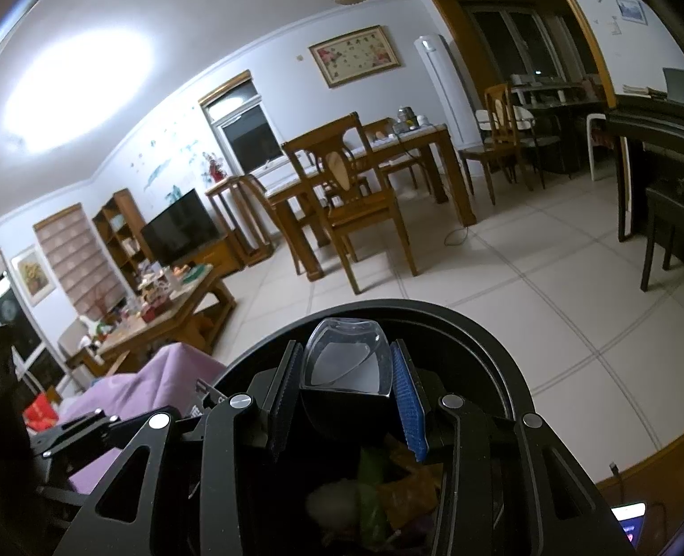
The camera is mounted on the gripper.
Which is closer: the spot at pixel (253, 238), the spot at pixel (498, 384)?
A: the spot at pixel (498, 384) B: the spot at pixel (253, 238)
A
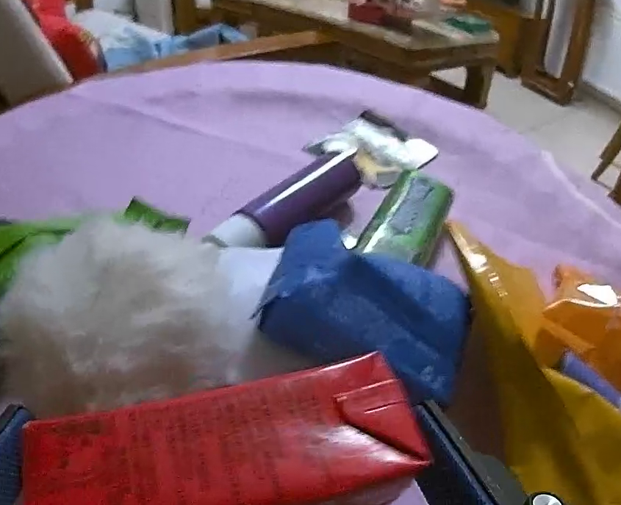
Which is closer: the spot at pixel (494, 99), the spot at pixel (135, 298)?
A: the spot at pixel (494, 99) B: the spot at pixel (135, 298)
B
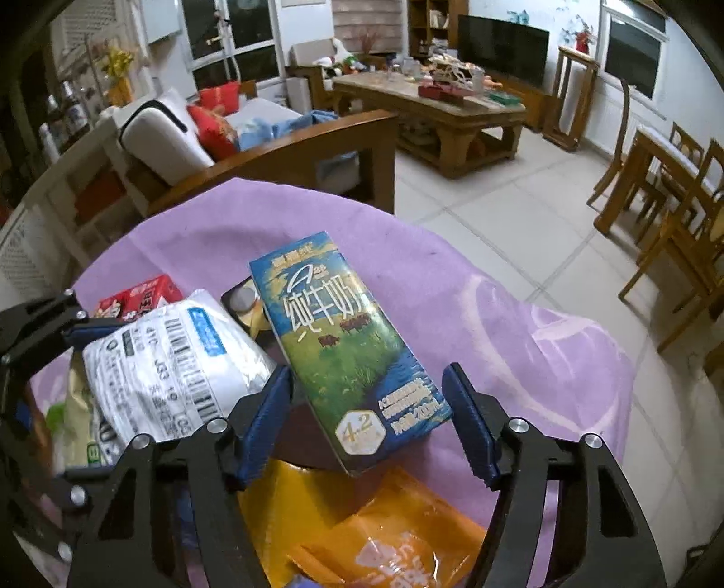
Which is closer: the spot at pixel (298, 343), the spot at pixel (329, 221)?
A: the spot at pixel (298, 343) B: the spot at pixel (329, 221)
A
